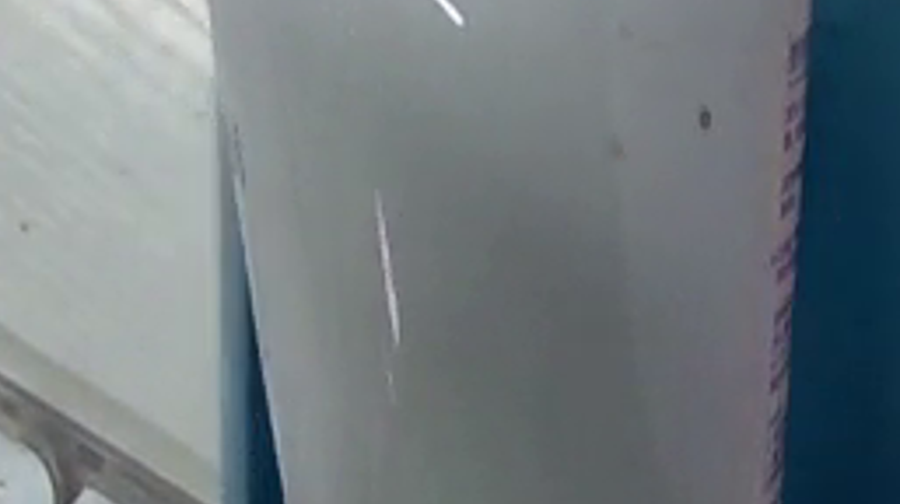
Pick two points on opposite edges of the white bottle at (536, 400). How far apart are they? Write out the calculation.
Real size ≈ 4.0 cm
Opposite edges: (271, 400), (782, 400)
Apparent size = 782 - 271 = 511 px
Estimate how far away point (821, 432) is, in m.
0.17
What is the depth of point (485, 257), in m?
0.09
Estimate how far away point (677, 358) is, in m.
0.10
